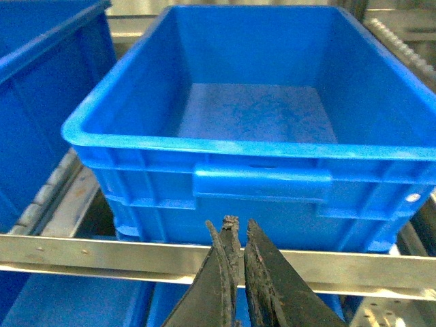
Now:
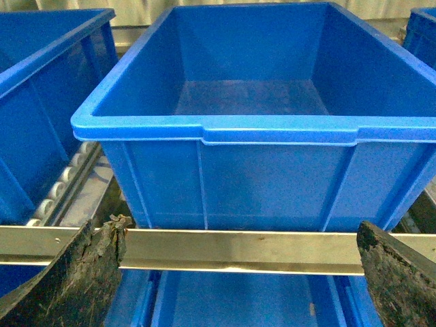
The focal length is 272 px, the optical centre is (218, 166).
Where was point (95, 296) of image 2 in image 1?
on the gripper
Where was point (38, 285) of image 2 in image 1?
on the gripper
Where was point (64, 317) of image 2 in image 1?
on the gripper
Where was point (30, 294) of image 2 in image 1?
on the gripper
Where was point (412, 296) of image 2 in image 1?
on the gripper
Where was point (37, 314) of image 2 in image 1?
on the gripper
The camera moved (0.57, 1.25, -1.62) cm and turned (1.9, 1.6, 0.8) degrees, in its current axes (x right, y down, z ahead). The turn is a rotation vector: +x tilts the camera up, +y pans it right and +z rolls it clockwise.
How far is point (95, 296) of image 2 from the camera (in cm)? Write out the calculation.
Same point in image 1: it moves with the camera, so can't triangulate
Estimated depth ≈ 8.1 cm
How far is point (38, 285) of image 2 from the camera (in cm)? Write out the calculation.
Same point in image 1: it moves with the camera, so can't triangulate
Estimated depth ≈ 6.6 cm
